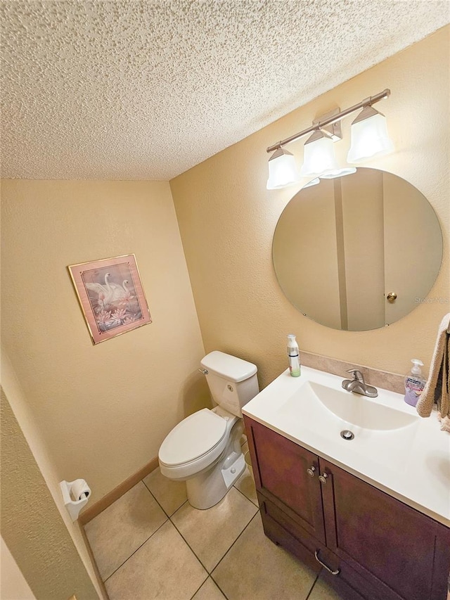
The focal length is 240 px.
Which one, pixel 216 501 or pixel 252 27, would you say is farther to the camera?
pixel 216 501

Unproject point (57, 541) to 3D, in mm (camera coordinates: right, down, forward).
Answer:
(-485, 697, 695)

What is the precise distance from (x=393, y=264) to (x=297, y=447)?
83 cm

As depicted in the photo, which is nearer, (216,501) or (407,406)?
(407,406)

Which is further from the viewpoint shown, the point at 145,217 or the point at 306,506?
the point at 145,217

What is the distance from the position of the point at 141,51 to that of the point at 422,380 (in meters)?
1.44

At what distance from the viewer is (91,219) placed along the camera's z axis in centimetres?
149

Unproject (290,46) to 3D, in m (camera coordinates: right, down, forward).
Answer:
(0.19, -0.75, 0.71)

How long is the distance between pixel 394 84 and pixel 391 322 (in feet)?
2.86

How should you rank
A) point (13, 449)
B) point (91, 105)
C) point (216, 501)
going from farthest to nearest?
point (216, 501)
point (91, 105)
point (13, 449)

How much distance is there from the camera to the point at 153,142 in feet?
3.78

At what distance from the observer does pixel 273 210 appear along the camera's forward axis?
50.3 inches

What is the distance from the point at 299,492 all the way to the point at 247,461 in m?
0.89

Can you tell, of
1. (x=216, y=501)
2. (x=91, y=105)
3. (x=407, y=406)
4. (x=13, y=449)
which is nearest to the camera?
(x=13, y=449)

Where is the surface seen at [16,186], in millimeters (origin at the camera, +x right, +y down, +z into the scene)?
(-1083, -592, 1249)

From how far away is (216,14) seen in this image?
57 centimetres

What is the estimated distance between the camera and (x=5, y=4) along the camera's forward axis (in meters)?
0.46

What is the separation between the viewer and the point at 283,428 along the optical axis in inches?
39.0

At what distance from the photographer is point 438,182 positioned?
2.71 ft

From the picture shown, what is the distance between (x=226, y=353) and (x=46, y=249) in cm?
134

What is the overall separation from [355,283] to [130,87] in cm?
112

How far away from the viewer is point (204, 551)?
1.35 m

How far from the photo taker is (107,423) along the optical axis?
5.43 ft
